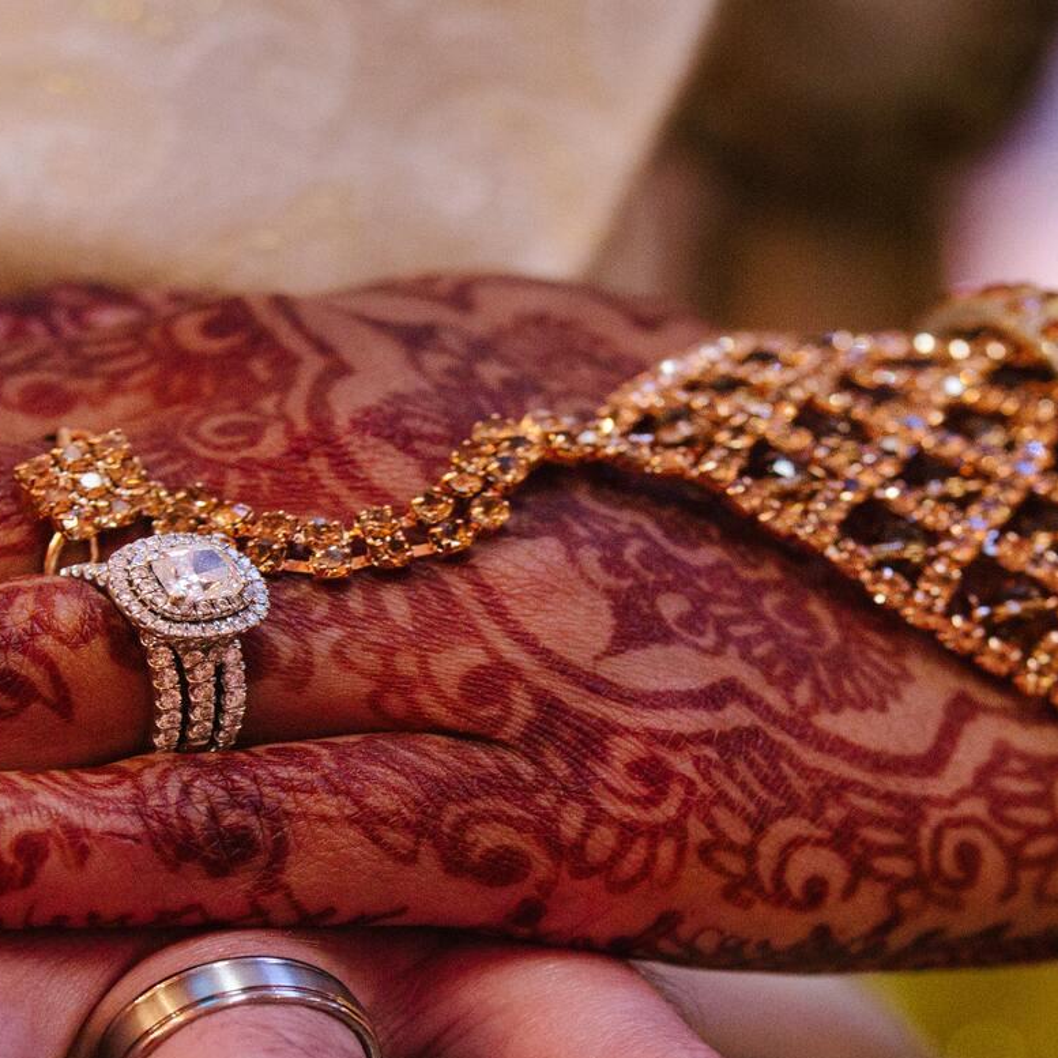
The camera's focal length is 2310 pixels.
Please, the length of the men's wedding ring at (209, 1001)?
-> 1.9 cm
